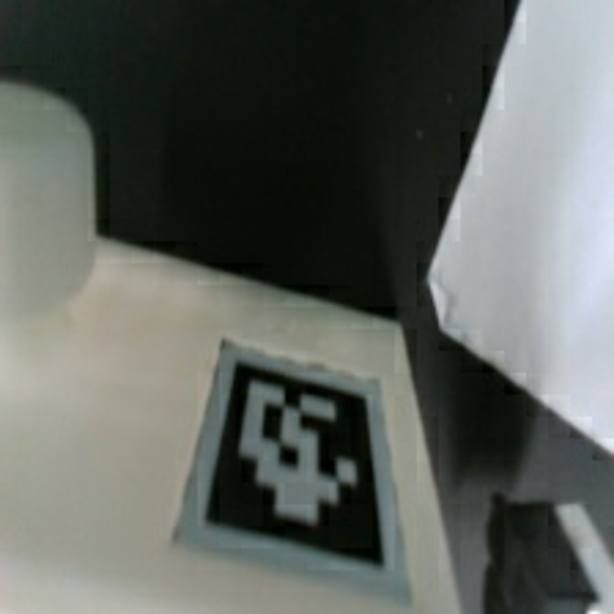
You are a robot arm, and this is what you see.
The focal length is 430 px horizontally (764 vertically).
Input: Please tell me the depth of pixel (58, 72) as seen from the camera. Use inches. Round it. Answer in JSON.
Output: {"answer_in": 3}
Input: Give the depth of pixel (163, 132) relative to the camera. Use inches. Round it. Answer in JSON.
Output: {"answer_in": 3}
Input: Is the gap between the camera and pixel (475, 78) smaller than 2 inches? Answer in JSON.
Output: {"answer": false}
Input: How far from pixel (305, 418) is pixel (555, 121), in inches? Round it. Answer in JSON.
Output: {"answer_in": 2}
